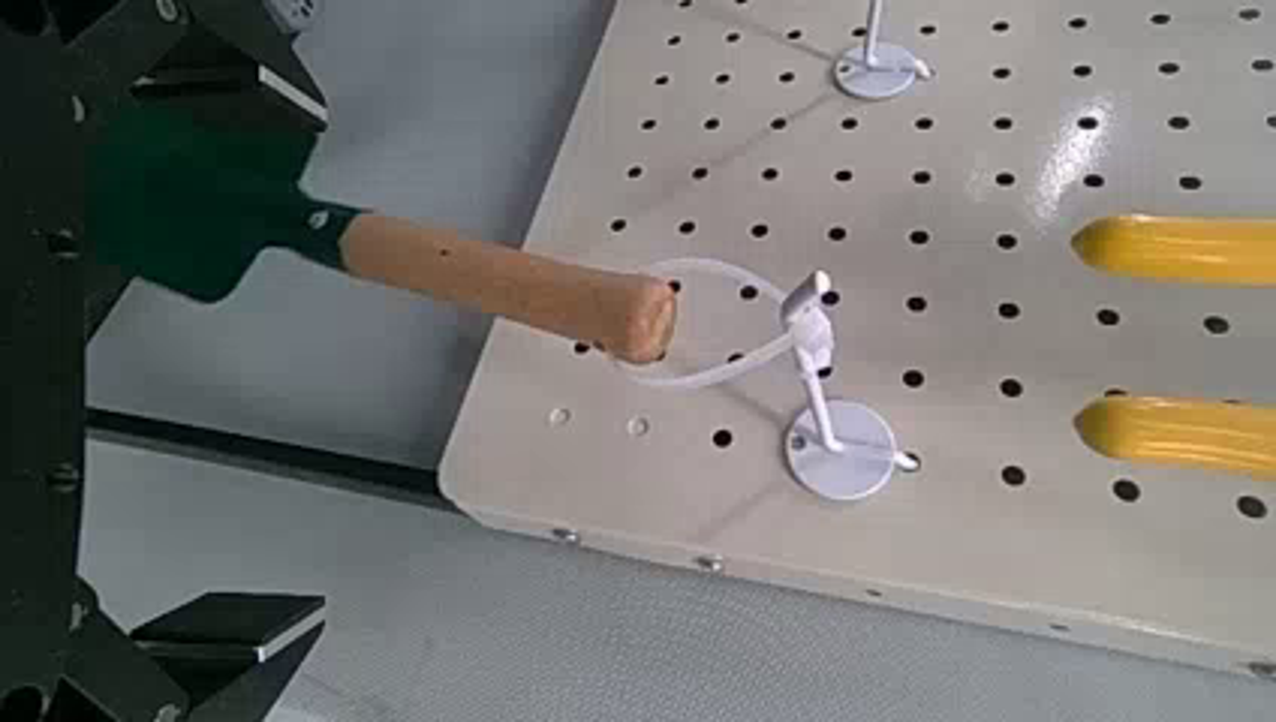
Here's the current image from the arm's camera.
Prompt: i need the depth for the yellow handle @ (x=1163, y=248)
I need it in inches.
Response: 4.7 in.

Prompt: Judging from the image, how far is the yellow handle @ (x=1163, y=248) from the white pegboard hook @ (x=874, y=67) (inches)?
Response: 7.5 in.

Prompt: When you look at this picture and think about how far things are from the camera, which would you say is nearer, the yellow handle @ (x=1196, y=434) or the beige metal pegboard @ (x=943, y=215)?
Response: The yellow handle.

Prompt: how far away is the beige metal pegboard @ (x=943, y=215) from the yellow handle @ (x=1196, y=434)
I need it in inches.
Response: 5.8 in.

